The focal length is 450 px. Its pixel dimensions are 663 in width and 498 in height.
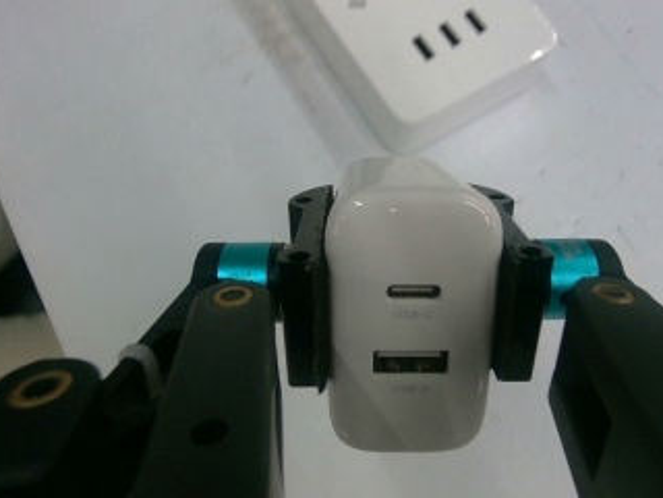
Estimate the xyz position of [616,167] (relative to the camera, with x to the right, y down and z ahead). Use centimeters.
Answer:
(13.9, -4.0, 20.9)

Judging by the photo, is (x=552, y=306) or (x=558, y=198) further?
(x=558, y=198)

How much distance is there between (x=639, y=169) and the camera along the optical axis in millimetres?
209

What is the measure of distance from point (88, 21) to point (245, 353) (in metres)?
0.238

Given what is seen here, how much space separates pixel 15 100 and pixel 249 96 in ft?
0.359

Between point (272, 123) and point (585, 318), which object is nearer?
point (585, 318)

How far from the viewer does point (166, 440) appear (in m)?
0.050

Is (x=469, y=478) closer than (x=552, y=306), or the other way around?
(x=552, y=306)

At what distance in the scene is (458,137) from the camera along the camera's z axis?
0.701 ft

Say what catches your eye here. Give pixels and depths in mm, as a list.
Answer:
- white USB charger [409,312]: 86 mm

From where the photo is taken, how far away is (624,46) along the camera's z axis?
0.227m

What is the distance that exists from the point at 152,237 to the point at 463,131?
5.98 inches

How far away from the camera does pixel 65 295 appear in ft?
0.647

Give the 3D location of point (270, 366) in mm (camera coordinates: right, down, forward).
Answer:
(-8, 16, 61)

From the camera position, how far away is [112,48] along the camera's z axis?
8.96 inches

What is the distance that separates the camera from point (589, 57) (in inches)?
8.87

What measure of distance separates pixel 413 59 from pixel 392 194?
0.132 meters

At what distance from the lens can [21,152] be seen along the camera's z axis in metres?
0.214
